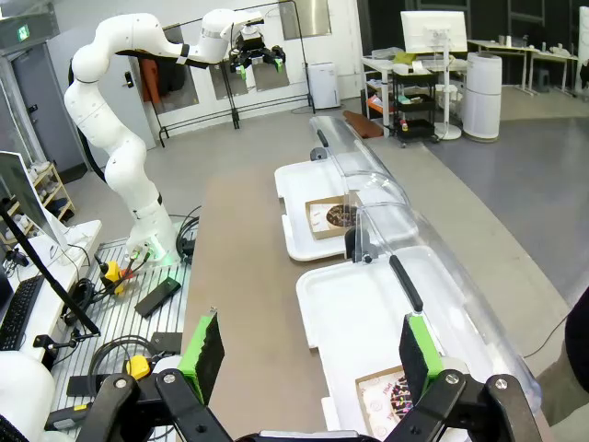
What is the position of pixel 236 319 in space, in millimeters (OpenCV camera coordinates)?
(-119, 183, 652)

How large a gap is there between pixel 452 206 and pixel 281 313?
6.497ft

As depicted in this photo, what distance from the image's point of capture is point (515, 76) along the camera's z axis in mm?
4109

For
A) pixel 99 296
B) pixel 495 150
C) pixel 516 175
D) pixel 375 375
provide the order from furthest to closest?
pixel 495 150 > pixel 516 175 > pixel 99 296 > pixel 375 375

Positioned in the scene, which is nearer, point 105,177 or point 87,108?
point 87,108

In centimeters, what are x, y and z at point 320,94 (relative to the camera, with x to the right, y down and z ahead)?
(31.8, -170.4, 401.5)

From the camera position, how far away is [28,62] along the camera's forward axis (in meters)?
2.86

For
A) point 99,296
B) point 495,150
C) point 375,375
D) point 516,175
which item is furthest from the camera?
point 495,150

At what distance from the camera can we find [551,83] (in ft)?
13.41

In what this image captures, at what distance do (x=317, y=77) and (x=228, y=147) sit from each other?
4.773 feet

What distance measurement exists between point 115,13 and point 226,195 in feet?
12.47

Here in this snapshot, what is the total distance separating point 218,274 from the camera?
2.500 feet

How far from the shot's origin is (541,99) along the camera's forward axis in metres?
3.83

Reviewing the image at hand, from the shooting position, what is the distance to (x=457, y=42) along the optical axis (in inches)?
98.40

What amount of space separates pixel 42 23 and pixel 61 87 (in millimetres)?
973

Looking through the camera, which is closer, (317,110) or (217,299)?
(217,299)

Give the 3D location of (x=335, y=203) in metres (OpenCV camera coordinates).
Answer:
(0.104, -0.064, 0.873)

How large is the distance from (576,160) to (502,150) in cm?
88.6

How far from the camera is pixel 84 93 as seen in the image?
2.332ft

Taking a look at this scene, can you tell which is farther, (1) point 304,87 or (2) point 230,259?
(1) point 304,87

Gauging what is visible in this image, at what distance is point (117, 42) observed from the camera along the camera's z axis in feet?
2.29

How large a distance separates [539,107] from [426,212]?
3264 millimetres

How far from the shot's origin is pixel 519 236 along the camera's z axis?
1.88 metres
